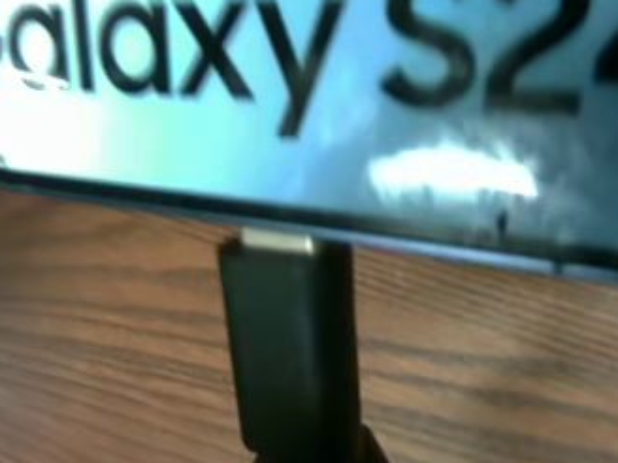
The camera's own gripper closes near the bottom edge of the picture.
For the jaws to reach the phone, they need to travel 0.014 meters to the right, 0.064 meters up and 0.036 meters back.
